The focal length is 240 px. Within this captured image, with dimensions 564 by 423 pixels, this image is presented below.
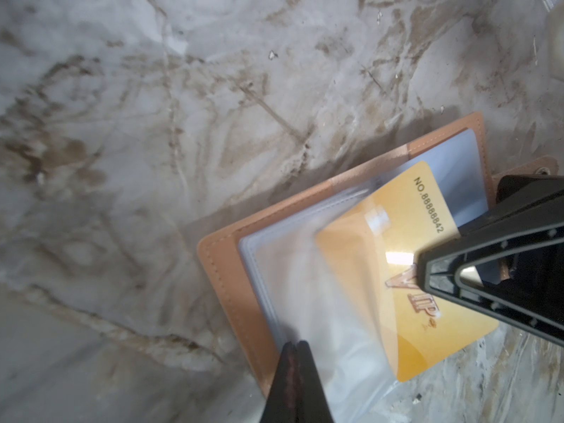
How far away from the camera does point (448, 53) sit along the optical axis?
13.6 centimetres

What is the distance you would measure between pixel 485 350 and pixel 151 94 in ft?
0.750

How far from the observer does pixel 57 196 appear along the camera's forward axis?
0.078 meters

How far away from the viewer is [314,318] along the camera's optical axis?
96 millimetres

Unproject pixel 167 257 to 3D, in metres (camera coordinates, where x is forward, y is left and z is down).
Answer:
(0.088, 0.041, 0.016)

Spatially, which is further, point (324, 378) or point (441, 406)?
point (441, 406)

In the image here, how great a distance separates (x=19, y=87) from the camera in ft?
0.249

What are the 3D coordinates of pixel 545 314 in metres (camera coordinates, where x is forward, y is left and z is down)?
(0.090, -0.108, 0.039)

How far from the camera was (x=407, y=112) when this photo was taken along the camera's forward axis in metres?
0.126

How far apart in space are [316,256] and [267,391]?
55 millimetres

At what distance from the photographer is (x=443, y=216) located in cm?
9.7

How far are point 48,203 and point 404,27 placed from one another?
0.554 feet

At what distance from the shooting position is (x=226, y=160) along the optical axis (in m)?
0.095

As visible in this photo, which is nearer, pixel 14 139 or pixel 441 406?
pixel 14 139

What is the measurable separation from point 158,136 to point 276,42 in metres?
0.060

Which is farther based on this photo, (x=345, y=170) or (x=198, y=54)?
(x=345, y=170)

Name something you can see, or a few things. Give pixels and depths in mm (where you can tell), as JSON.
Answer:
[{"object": "gold card", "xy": [382, 293], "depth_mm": 101}, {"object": "holder", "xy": [225, 285], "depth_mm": 91}, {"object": "lifted clear sleeve", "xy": [328, 330]}, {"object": "table", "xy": [107, 147], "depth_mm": 83}]

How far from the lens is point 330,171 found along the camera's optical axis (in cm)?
11.0
